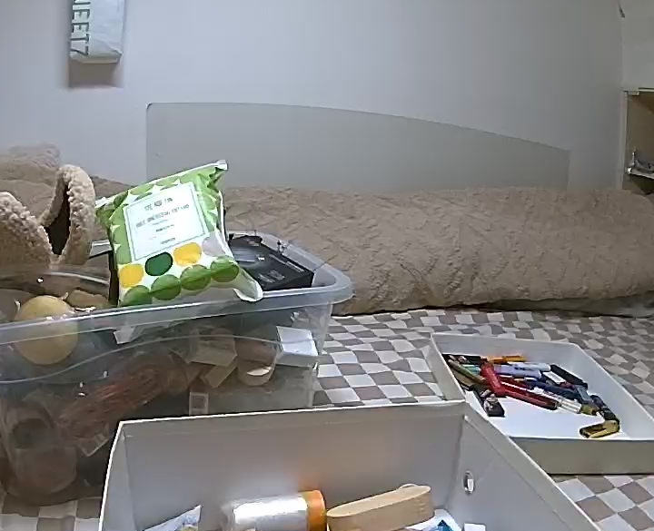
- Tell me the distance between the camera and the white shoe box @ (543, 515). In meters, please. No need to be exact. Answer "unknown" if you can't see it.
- About 0.36 meters from the camera.
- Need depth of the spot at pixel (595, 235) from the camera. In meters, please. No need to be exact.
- Roughly 1.26 meters from the viewpoint.
